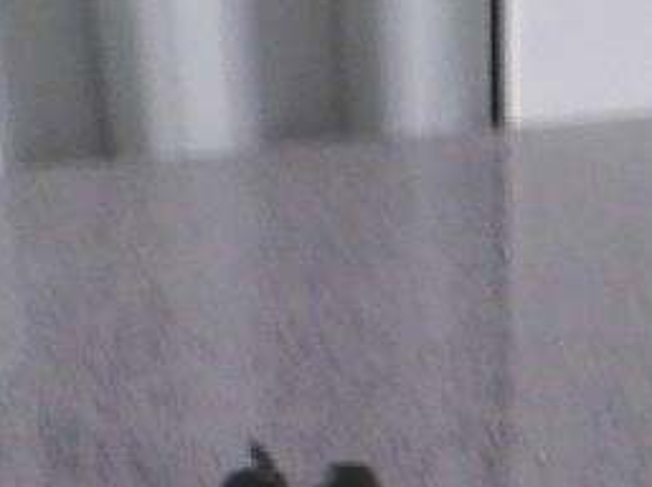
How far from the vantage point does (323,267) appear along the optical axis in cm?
48.7

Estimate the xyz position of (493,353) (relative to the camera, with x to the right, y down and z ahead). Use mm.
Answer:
(54, 36, 404)

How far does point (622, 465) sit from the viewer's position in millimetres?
335

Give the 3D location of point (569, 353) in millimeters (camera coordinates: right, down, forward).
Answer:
(78, 35, 402)

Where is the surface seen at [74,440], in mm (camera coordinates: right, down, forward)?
(-74, 58, 366)

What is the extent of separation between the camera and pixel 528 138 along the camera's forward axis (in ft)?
2.13

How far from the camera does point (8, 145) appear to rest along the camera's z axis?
65.5 cm

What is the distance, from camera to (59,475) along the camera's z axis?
347 mm

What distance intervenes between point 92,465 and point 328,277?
15.2 centimetres

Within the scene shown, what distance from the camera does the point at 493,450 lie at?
1.134 ft

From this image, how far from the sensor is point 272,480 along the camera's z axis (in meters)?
0.11

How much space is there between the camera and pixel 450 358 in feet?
1.32

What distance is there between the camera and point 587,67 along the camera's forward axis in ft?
2.20
